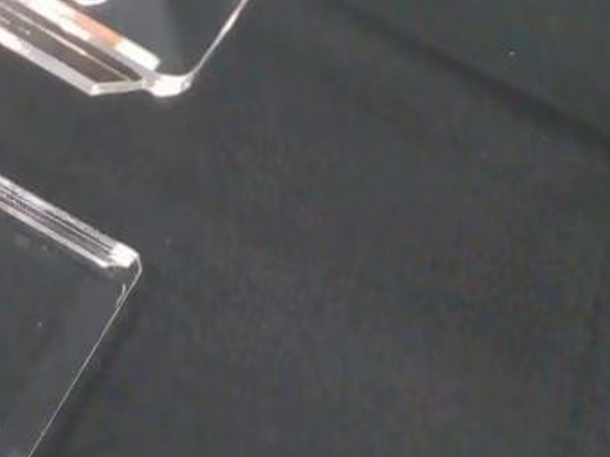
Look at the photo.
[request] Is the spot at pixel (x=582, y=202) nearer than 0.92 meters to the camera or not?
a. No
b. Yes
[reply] b. Yes
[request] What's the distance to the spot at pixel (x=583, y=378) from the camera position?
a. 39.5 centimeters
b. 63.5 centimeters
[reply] a. 39.5 centimeters
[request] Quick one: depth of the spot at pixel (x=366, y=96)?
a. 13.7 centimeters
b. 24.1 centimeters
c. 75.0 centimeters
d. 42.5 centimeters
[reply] d. 42.5 centimeters
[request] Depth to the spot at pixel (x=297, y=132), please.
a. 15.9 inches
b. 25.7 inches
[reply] a. 15.9 inches
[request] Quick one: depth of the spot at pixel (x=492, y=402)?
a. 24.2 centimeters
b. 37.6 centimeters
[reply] b. 37.6 centimeters
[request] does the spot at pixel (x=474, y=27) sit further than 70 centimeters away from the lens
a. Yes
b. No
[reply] b. No
